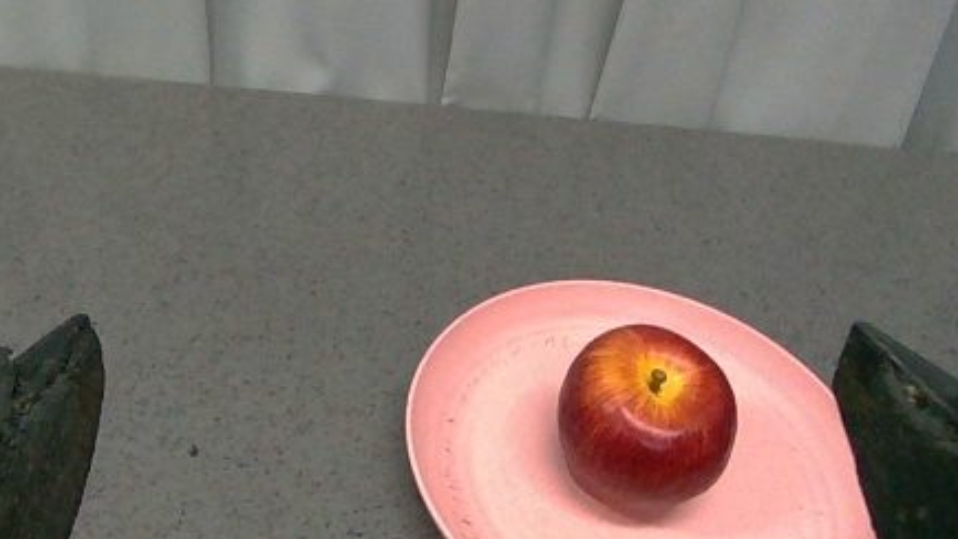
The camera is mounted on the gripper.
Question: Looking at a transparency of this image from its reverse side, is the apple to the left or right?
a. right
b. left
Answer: b

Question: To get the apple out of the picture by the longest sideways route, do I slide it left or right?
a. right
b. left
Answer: b

